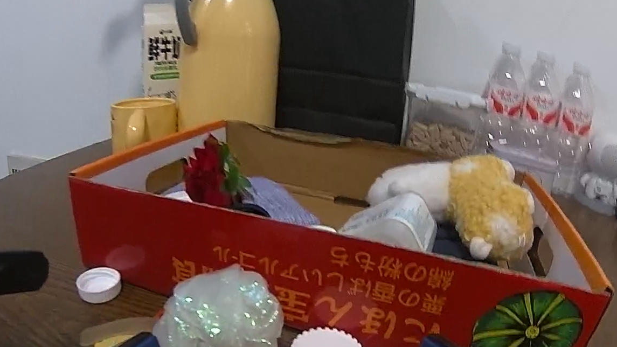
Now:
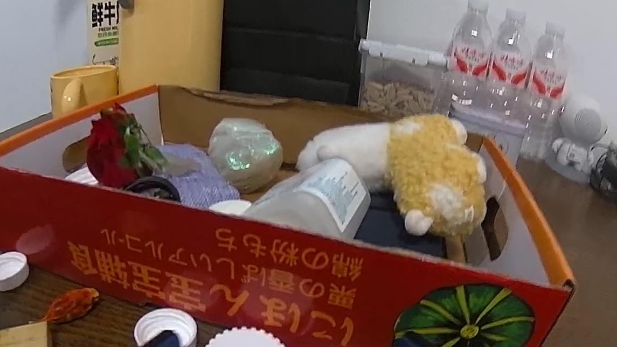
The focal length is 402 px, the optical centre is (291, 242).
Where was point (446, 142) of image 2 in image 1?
[500, 179]
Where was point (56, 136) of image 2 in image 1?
[142, 161]
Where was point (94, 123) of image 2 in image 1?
[197, 150]
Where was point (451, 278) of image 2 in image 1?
[521, 286]
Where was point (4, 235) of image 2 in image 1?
[94, 251]
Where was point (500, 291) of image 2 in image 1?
[557, 296]
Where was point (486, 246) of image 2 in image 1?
[533, 269]
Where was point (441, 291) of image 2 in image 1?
[512, 297]
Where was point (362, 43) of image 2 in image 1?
[407, 86]
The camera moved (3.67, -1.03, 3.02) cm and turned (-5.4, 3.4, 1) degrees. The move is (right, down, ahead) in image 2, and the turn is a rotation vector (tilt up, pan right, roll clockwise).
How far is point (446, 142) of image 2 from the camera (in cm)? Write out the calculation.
Same point in image 1: (500, 179)
Lens distortion: too large to triangulate
Depth ~ 22.7 cm
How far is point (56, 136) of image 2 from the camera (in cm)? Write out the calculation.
Same point in image 1: (142, 161)
Lens distortion: too large to triangulate
Depth ~ 25.4 cm
